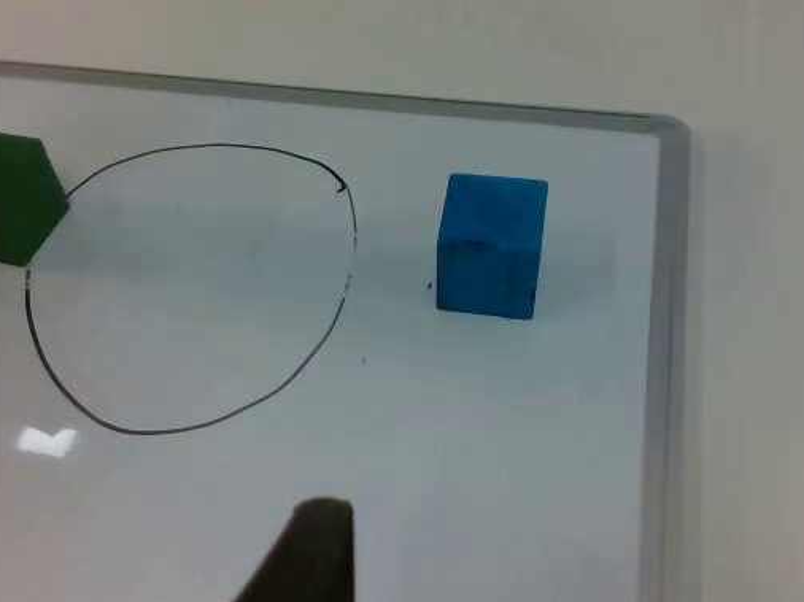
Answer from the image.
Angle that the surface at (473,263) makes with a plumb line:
3 deg
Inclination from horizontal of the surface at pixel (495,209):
1 deg
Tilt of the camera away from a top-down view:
42 deg
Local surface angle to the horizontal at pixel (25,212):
87 deg
